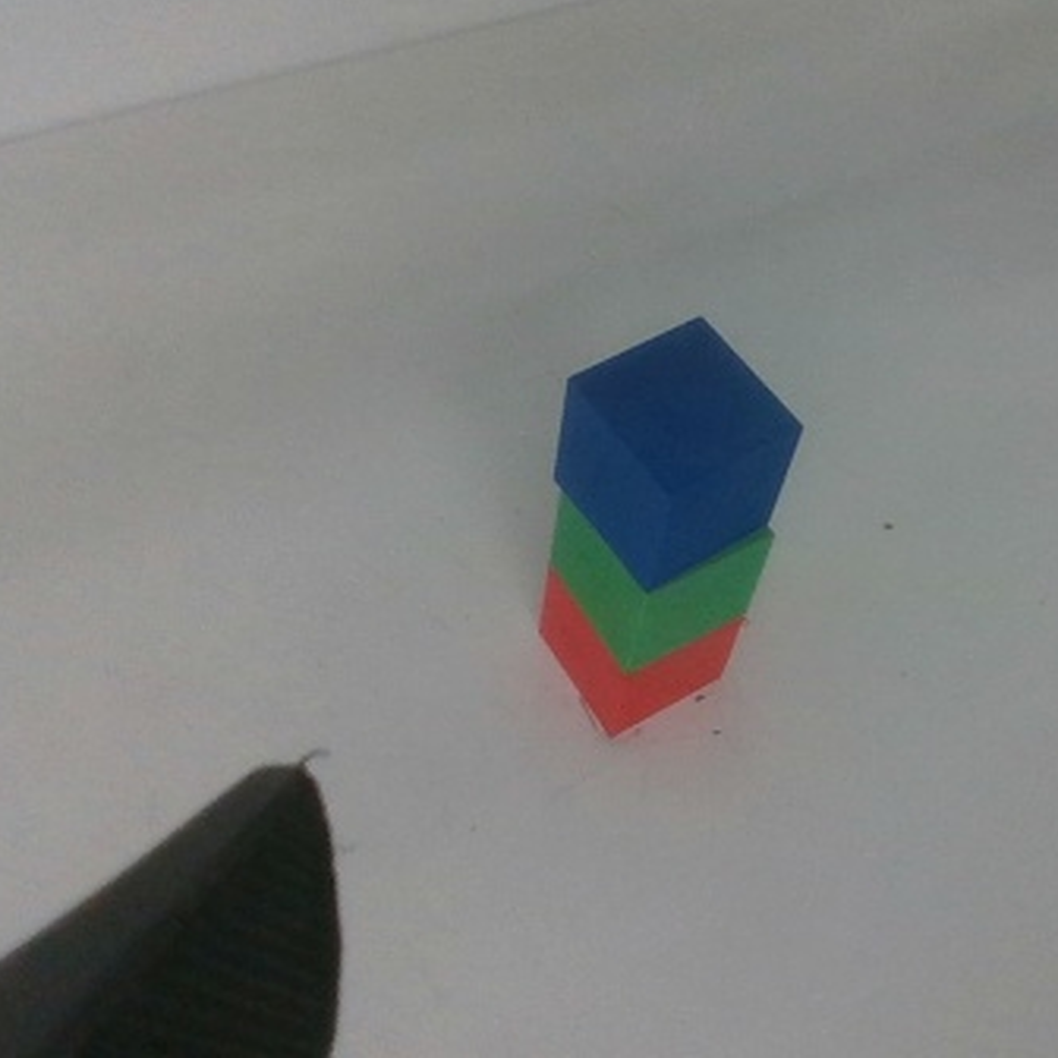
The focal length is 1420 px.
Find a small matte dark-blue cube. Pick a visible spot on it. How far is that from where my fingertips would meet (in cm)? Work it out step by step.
Where the fingertips would meet: pixel (767, 863), depth ≈ 11.9 cm
Small matte dark-blue cube: pixel (681, 429), depth ≈ 40.5 cm
Forward = object depth − fingertip depth = 40.5 − 11.9 = 28.6 cm
Right of the fingertips ≈ -1.5 cm
Down from the fingertips ≈ -4.9 cm
Straight-line distance = √(forward² + right² + down²) = √(28.6² + (-1.5)² + (-4.9)²) = 29.1 cm
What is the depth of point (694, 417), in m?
0.41
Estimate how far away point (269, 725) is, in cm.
49.0
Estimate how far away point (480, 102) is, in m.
0.71
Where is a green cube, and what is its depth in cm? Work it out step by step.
Location: (647, 621)
Opposite edges: (560, 577), (747, 606)
Span in the image = √((747 − 560)² + (606 − 577)²) = 189 px
Physical span ≈ 6.3 cm
Depth = focal length × physical span / span in the image = 1420 × 6.3 / 189 = 47.3 cm
